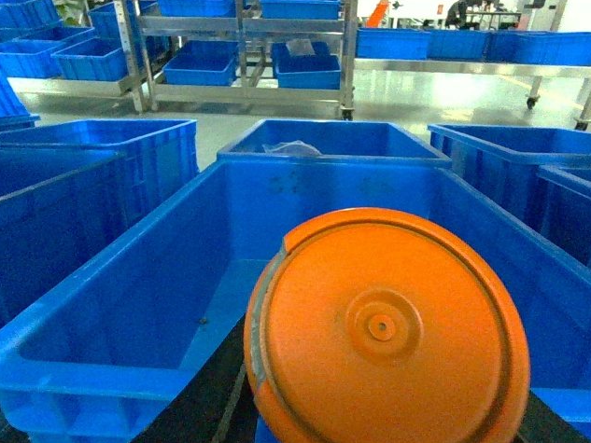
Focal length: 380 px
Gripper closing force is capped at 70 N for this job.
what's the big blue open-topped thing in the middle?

It's an empty-looking blue plastic bin.

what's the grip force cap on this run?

70 N

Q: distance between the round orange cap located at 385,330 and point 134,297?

24.2 centimetres

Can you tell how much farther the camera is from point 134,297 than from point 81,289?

6.1 centimetres

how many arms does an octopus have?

An octopus has eight arms.

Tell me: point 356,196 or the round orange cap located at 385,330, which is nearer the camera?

the round orange cap located at 385,330

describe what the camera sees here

A round orange object with a dimpled center sits close to the camera in front of an open blue bin, with more blue bins and metal racks behind.

